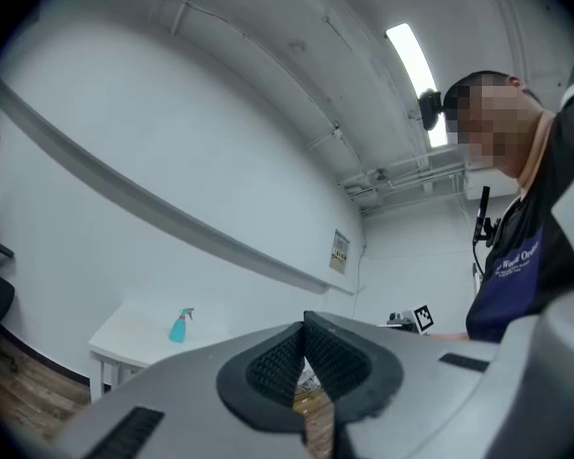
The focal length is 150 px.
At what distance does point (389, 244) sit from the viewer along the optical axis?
224.8cm

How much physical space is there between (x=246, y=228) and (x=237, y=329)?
0.864 m

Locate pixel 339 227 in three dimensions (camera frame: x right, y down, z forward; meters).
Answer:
(0.771, -0.027, 2.165)

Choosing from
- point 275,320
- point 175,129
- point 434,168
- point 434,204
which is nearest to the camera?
point 175,129

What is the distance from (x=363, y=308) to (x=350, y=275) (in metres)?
0.572

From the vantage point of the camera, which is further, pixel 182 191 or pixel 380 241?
pixel 380 241

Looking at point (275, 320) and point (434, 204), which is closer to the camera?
point (275, 320)

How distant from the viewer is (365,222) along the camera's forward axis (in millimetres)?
2793

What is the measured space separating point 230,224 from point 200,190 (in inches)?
12.71

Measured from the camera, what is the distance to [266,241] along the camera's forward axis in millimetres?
1309

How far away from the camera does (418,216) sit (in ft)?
6.701

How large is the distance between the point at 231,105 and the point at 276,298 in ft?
6.472

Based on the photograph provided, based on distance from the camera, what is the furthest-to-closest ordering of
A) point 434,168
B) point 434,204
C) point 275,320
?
point 434,204 > point 434,168 > point 275,320

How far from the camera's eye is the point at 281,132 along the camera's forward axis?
1.657 meters

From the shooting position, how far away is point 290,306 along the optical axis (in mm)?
1560

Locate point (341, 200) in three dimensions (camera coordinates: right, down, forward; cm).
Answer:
(86.8, -47.1, 234.2)

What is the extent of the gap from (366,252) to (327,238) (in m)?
1.104

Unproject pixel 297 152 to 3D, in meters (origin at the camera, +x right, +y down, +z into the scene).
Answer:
(0.112, -0.956, 1.784)

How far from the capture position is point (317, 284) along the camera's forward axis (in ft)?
6.244

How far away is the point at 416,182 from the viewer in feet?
6.143

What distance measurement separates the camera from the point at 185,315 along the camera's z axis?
70.0 cm

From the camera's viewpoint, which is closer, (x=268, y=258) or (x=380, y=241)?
(x=268, y=258)

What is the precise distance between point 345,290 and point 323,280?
2.017 feet
